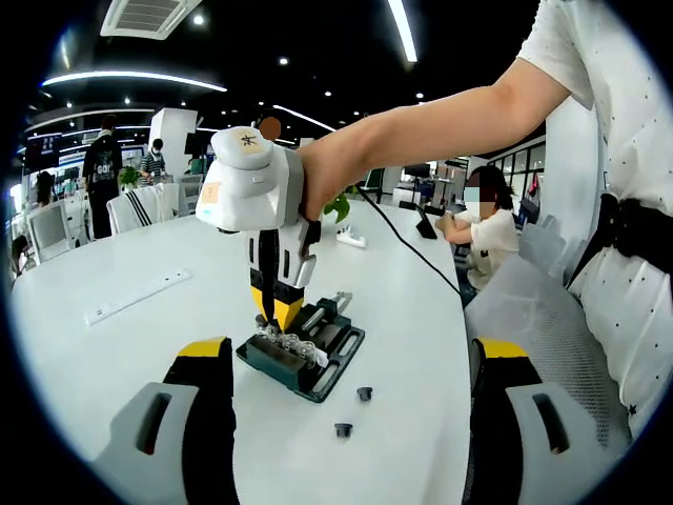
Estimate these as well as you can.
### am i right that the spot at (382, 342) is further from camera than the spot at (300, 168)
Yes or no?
Yes

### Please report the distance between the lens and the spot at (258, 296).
Looks like 21.2 cm.

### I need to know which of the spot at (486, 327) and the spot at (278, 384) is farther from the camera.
The farther one is the spot at (486, 327).

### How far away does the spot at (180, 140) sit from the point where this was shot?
The spot at (180, 140) sits about 317.6 cm away.

